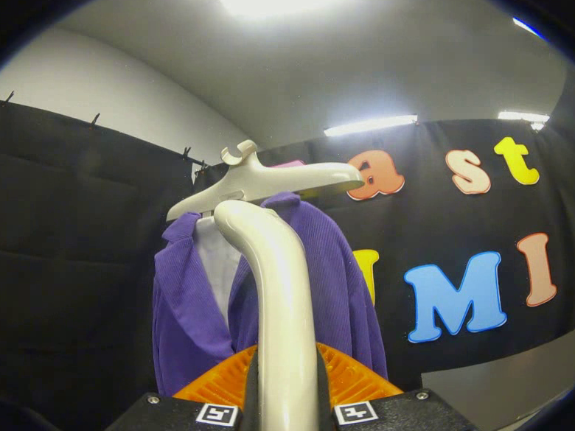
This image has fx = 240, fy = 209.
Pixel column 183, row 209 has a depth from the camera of 0.4 m.
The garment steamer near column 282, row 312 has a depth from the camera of 0.1 m.
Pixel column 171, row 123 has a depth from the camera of 1.8 m.
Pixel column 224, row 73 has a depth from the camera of 1.9 m.
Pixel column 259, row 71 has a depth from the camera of 1.9 m.
